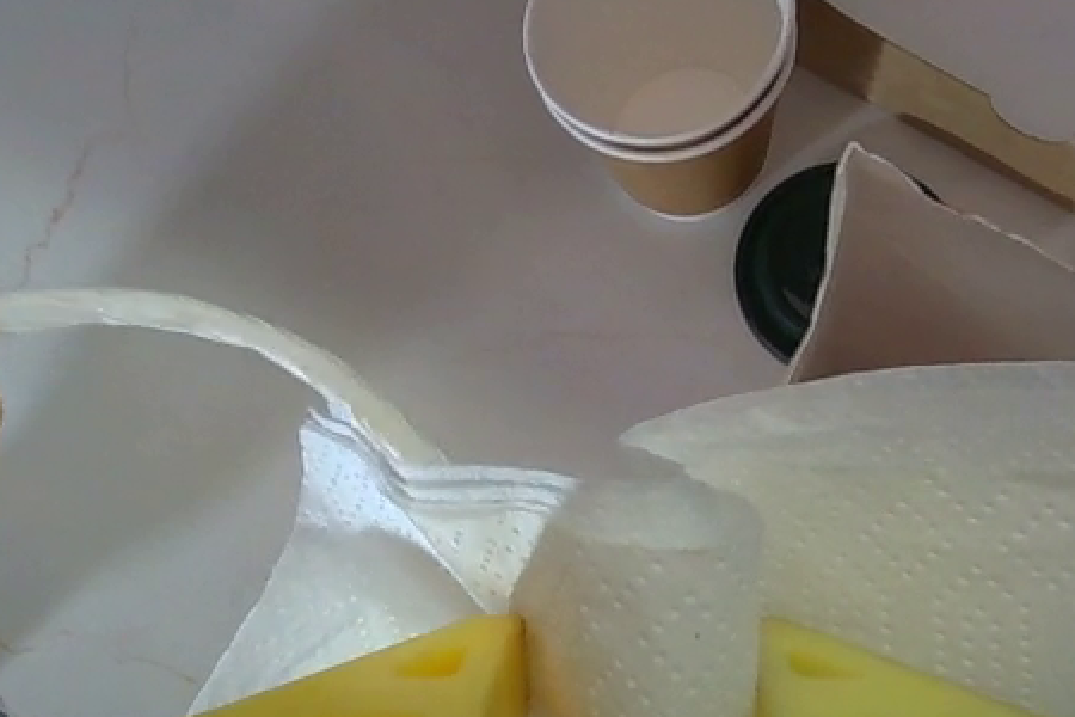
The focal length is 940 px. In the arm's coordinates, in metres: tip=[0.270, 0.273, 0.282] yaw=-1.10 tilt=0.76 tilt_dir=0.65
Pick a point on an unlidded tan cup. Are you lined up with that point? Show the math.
Unlidded tan cup: at (658, 22)
Spot straight below the gripper: (627, 663)
Error right in the picture ≈ -0.022 m, after correcting for the viewing angle (in raw pixels, the point is right of the landing spot)
Error up in the picture ≈ 0.206 m
Picture right, in the arm's axes = (cos(yaw), sin(yaw)) = (cos(-1.10), sin(-1.10)) = (0.454, -0.891)
Picture up, in the arm's axes = (-sin(yaw), cos(yaw)) = (0.891, 0.454)
Move = error right × picture right + error up × picture up = -0.022 × (0.454, -0.891) + 0.206 × (0.891, 0.454) = (0.174, 0.113) m
New position = tip + move = (0.270, 0.273) + (0.174, 0.113) = (0.444, 0.386) m
Distance to move = √(0.174² + 0.113²) = 0.207 m
Lined up (within 0.02 m)? 0.207 ≥ 0.02, so no
